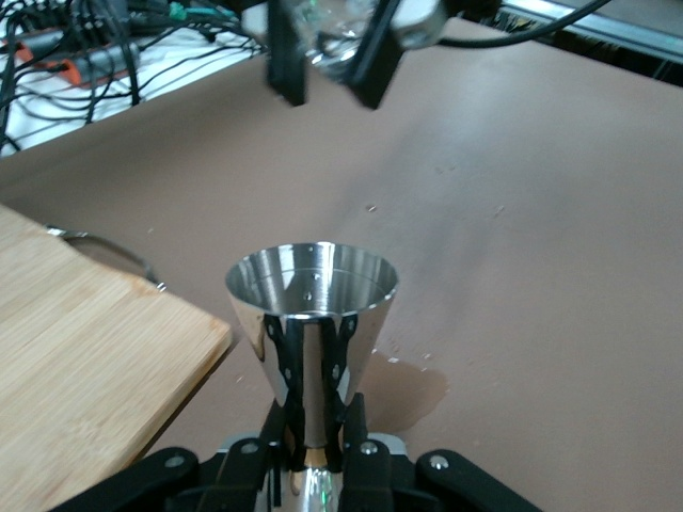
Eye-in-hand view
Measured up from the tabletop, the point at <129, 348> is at 1.8 centimetres.
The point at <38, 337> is 1.7 centimetres above the tabletop.
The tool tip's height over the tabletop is 8.7 centimetres.
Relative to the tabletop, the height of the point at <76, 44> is 3.3 centimetres.
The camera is 24.6 centimetres above the tabletop.
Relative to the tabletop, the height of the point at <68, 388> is 1.7 centimetres.
